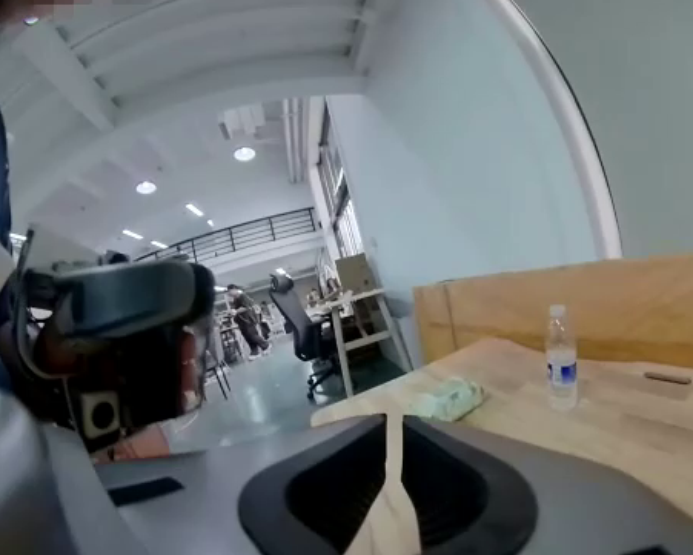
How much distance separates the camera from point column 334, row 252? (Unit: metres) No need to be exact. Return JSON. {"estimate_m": 6.26}
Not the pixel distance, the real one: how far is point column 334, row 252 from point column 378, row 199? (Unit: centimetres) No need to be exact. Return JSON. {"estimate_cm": 421}
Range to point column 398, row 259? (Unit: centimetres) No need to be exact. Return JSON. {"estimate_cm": 195}
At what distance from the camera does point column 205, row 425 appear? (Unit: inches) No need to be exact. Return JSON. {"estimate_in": 85}
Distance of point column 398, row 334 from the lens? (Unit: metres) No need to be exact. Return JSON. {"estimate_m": 1.69}
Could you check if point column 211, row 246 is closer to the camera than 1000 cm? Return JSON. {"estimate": true}
